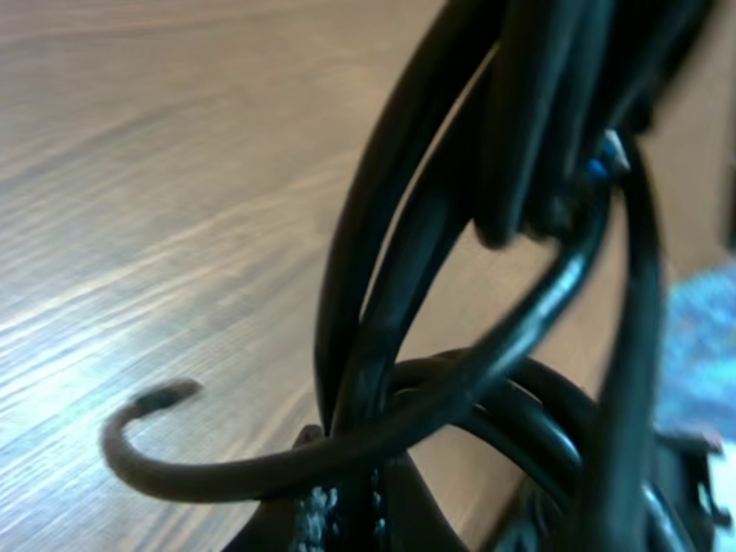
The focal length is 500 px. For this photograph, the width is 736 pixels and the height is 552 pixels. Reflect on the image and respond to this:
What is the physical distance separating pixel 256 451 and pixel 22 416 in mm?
154

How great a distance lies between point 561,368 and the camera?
0.58 meters

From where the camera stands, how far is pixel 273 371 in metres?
0.40

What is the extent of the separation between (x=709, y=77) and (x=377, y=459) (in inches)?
31.92

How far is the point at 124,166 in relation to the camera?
41.6 cm

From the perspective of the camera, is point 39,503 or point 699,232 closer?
point 39,503

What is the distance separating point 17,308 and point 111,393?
8.4cm

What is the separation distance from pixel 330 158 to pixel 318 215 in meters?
0.08

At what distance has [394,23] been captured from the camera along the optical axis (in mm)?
723

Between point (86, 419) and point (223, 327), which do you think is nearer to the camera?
point (86, 419)

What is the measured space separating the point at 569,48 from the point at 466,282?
50.1 cm

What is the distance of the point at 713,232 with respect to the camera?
76.2cm

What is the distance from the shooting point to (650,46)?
0.07 m

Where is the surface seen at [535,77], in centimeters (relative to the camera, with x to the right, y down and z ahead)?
(2.3, -2.8, 7.0)

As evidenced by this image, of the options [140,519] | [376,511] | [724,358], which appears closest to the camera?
[376,511]

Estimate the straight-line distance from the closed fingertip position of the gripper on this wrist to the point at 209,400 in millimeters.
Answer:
302

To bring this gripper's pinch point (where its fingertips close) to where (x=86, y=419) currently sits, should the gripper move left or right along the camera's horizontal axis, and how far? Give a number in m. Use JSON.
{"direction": "left", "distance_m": 0.184}

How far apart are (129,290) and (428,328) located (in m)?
0.28

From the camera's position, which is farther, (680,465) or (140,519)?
(680,465)

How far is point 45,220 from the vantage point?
36.5 centimetres

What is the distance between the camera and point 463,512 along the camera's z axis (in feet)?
1.42

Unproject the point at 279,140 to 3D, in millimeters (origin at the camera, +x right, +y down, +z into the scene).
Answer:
(-92, -140, 514)

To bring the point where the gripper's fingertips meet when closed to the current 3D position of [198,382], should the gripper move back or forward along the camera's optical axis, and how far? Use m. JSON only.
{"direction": "forward", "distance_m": 0.274}

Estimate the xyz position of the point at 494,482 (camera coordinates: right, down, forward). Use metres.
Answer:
(0.117, 0.191, 0.462)

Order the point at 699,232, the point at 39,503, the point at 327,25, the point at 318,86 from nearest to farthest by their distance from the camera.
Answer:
the point at 39,503 → the point at 318,86 → the point at 327,25 → the point at 699,232

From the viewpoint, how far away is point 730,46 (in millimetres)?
649

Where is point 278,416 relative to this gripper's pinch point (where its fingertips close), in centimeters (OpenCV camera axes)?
(-6.8, 7.6, 29.4)
